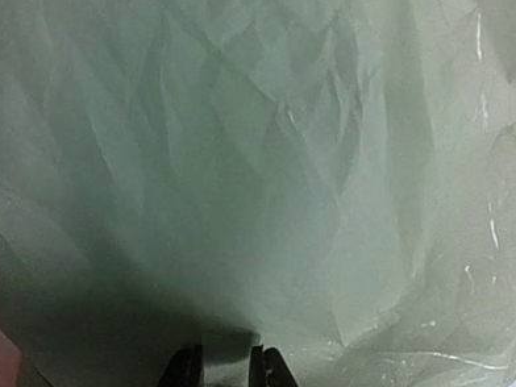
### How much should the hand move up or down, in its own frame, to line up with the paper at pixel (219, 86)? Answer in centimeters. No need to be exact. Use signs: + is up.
6

